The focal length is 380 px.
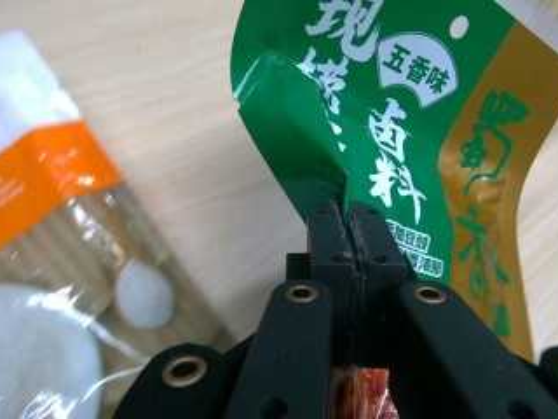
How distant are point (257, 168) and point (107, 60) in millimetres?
128

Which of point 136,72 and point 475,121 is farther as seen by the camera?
point 136,72

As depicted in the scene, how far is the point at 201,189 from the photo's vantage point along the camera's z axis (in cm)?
20.6

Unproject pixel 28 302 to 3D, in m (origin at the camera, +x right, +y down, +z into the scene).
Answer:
(-0.086, 0.032, 0.138)

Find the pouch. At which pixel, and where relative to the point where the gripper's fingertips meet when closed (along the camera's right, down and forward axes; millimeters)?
(393, 149), offset (28, -32, 40)

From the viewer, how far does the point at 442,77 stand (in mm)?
143

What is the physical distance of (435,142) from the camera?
160 mm

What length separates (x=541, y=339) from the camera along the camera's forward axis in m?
0.179

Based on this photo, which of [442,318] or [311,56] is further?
[311,56]

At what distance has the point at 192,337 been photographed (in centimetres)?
16.0

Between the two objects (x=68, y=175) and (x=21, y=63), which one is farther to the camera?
(x=21, y=63)

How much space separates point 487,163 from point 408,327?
0.129 m

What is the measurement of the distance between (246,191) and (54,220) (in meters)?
0.090

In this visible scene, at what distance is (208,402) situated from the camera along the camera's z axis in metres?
0.051

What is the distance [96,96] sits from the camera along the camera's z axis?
0.235 meters

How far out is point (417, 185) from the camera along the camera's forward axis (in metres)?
0.156

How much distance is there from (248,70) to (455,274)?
0.118 meters

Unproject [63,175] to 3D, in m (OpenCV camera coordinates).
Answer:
(-0.088, -0.014, 0.162)
